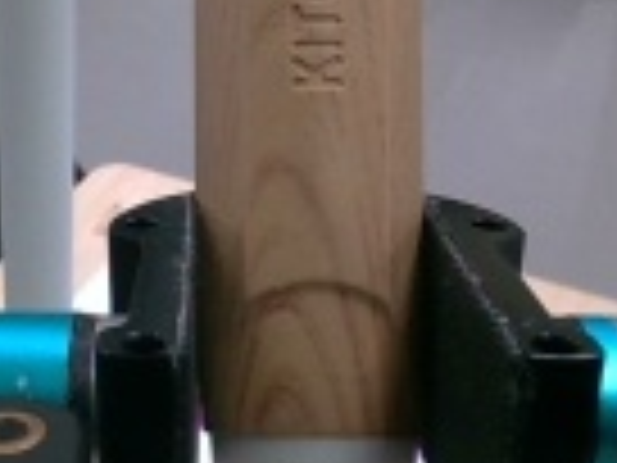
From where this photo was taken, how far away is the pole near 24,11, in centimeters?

20.3 centimeters

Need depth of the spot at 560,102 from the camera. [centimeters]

232.1 centimeters

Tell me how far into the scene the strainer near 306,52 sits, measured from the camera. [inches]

3.7 inches

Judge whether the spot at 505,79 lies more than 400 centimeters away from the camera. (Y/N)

N

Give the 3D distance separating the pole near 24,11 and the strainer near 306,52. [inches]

5.0 inches

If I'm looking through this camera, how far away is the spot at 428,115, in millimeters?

2194 millimeters

